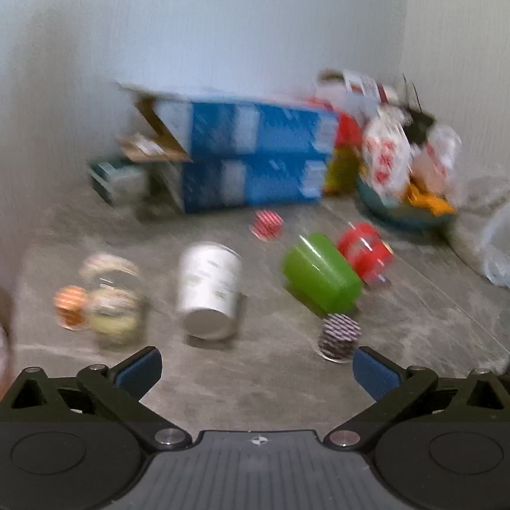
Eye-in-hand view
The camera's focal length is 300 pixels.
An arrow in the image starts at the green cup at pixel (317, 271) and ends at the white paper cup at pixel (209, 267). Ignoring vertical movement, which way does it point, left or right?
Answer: left
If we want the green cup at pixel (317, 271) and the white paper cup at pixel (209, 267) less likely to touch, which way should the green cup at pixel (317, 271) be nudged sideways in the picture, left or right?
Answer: right
